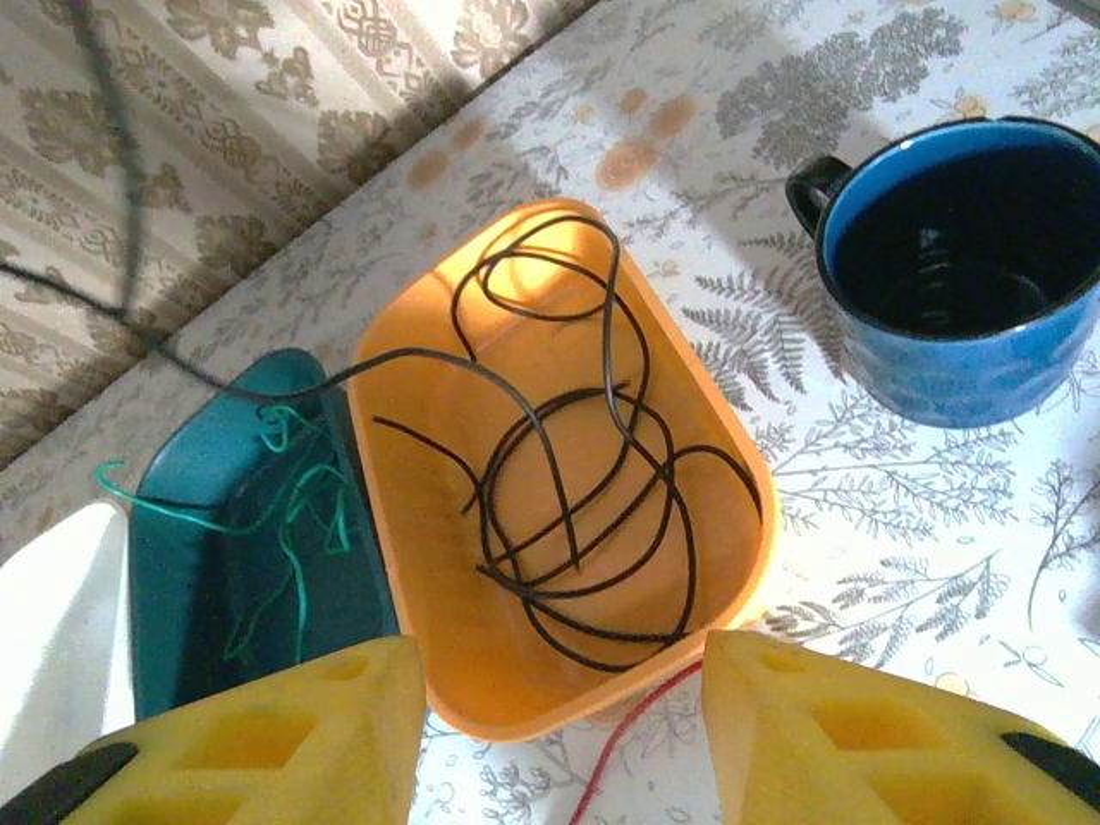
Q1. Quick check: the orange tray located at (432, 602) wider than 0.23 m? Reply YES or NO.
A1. NO

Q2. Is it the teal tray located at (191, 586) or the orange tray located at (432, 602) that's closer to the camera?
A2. the orange tray

